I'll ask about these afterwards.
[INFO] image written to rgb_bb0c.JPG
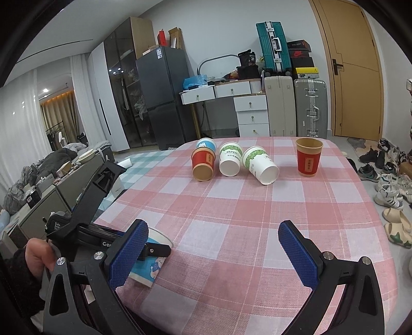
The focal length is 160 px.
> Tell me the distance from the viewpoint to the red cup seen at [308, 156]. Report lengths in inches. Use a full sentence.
The red cup seen at [308, 156] lies at roughly 12.7 in from the camera.
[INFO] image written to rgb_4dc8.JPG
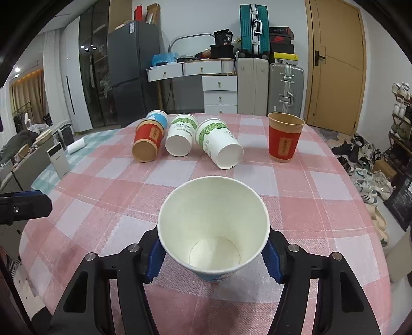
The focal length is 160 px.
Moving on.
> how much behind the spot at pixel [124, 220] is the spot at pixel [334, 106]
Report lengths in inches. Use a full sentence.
The spot at pixel [334, 106] sits deeper in the scene than the spot at pixel [124, 220], by 53.2 in.
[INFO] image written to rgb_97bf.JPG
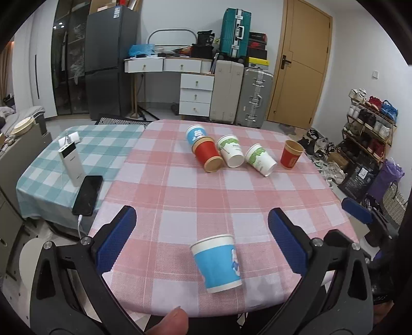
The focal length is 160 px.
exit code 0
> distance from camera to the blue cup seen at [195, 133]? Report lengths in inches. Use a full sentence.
The distance between the lens and the blue cup seen at [195, 133] is 19.8 in.
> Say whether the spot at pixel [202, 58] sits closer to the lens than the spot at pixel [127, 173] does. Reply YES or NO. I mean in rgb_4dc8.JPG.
NO
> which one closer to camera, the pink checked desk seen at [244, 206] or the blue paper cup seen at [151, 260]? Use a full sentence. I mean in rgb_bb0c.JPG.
Between the pink checked desk seen at [244, 206] and the blue paper cup seen at [151, 260], the one closer to the camera is the blue paper cup.
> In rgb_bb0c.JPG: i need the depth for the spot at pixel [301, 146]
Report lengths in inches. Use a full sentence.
In camera coordinates, the spot at pixel [301, 146] has a depth of 12.7 in.
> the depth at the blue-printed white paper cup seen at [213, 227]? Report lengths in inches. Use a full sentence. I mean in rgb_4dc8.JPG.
The z-distance from the camera to the blue-printed white paper cup seen at [213, 227] is 5.8 in.
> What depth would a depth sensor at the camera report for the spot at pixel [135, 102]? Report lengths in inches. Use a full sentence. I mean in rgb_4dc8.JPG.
The camera is separated from the spot at pixel [135, 102] by 63.9 in.
